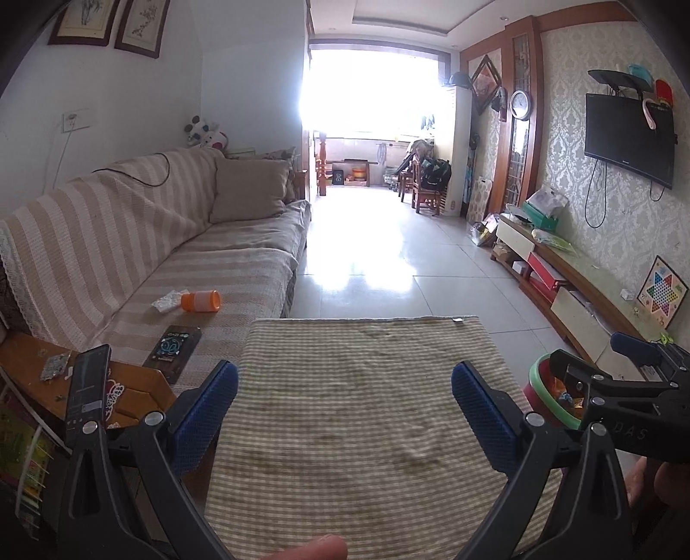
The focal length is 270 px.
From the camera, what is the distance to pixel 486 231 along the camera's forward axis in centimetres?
222.8

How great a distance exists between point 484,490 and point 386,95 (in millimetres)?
4697

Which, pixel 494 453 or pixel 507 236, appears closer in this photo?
pixel 494 453

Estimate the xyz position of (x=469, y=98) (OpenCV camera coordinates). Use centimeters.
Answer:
(147.3, -228.7, 227.1)

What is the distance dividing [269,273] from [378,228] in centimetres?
178.4

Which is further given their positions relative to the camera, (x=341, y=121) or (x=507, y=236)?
(x=341, y=121)

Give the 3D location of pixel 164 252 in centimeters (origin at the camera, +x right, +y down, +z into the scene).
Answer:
(-80.3, -17.0, 96.6)

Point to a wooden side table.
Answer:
[26, 362]

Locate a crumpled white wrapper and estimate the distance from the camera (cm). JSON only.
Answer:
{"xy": [166, 299], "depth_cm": 71.3}

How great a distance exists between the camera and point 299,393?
1.394 feet

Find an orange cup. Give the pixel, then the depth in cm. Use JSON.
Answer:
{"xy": [200, 301], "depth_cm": 66.3}

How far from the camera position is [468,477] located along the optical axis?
285 mm

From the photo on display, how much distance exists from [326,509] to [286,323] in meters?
0.399

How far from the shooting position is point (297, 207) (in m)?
1.628

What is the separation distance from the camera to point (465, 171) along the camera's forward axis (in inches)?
109.69

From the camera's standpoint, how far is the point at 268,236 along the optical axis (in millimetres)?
1204

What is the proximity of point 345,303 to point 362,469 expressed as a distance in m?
1.149

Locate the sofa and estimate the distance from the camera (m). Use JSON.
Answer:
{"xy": [129, 241], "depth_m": 0.711}

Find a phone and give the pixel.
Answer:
[86,389]

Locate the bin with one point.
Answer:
[540, 374]

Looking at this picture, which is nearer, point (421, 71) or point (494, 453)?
point (494, 453)

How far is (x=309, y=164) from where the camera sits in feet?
7.844

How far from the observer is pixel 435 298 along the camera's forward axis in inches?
59.36
